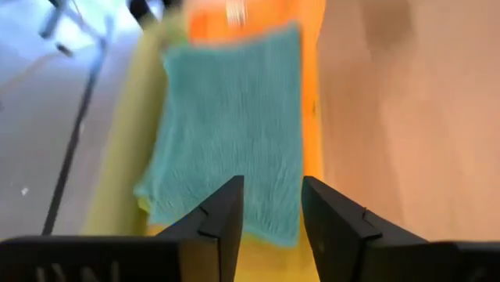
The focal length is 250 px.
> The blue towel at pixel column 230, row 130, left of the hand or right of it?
I'd say left.
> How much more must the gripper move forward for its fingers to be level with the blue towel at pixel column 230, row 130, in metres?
0.106 m ahead.
